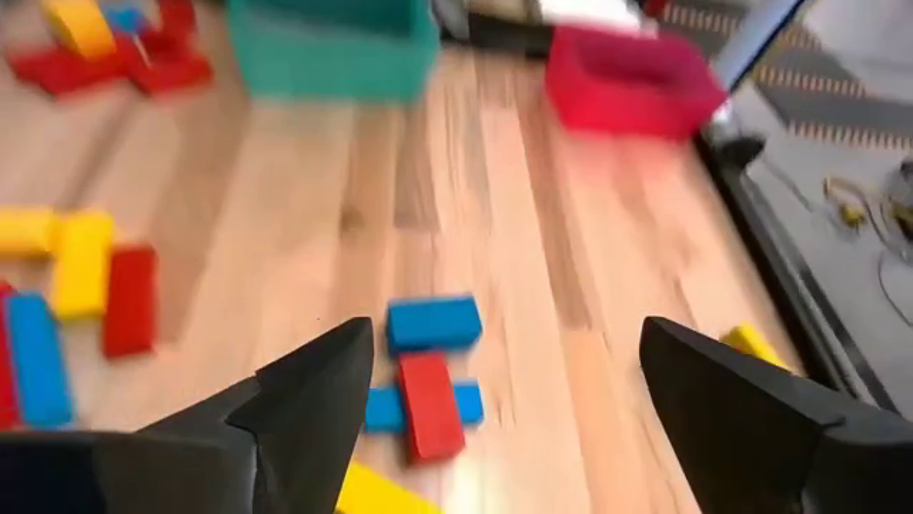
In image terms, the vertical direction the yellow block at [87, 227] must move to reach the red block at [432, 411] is down.
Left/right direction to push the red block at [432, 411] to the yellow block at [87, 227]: left.
